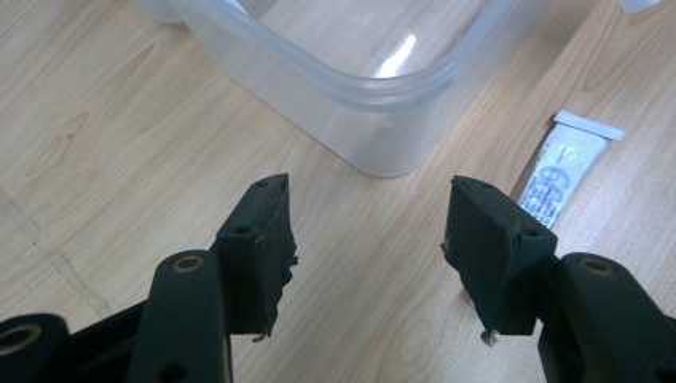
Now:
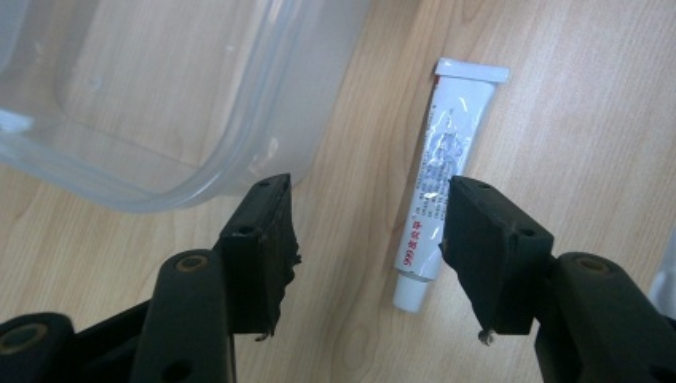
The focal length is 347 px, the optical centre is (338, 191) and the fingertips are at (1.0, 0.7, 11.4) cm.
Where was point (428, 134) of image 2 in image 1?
[538, 164]
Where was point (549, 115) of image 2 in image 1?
[650, 184]
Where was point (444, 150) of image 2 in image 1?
[551, 180]
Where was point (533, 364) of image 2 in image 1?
out of view
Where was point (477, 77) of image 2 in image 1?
[593, 130]
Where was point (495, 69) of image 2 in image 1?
[611, 128]
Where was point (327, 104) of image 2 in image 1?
[452, 118]
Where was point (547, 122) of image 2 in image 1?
[648, 189]
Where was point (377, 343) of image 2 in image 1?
[439, 342]
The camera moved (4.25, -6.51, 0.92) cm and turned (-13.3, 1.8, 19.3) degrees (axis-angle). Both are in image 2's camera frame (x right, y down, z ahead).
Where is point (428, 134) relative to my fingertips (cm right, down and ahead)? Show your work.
Same point in image 1: (538, 164)
Lens distortion: small
Without the rotation = (538, 164) rotated by (13.3, -1.8, -19.3) degrees = (502, 15)
Parallax in y = 15 - 134 = -119 px
Pixels from centre = 15 - 191 = -176 px
Depth = (focal length · move down - pixels from centre · move ahead) / parallax = (347 · (-6.51) - (-176) · 0.92) / (-119) = (-2258.97 - (-161.92)) / (-119) = -2097.05 / (-119) = 17.6 cm
Right of the camera = (x - centre x) · depth / focal length = (428 - 338) · 17.6 / 347 = 4.6 cm
Down from the camera = (y - centre y) · depth / focal length = (134 - 191) · 17.6 / 347 = -2.9 cm
From the fingertips = (right, down, depth) - fingertips = (4.6, -2.9, 17.6) - (1.0, 0.7, 11.4) = (3.6, -3.6, 6.2) cm
Would the fingertips close on that exact spot? no
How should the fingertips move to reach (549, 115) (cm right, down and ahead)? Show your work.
Same point in image 1: (650, 184)
Lens distortion: small
Without the rotation = (650, 184) rotated by (13.3, -1.8, -19.3) degrees = (617, -3)
Parallax in y = -3 - 115 = -118 px
Pixels from centre = -3 - 191 = -194 px
Depth = (focal length · move down - pixels from centre · move ahead) / parallax = (347 · (-6.51) - (-194) · 0.92) / (-118) = (-2258.97 - (-178.48)) / (-118) = -2080.49 / (-118) = 17.6 cm
Right of the camera = (x - centre x) · depth / focal length = (549 - 338) · 17.6 / 347 = 10.7 cm
Down from the camera = (y - centre y) · depth / focal length = (115 - 191) · 17.6 / 347 = -3.9 cm
From the fingertips = (right, down, depth) - fingertips = (10.7, -3.9, 17.6) - (1.0, 0.7, 11.4) = (9.7, -4.6, 6.2) cm
Would the fingertips close on that exact spot? no
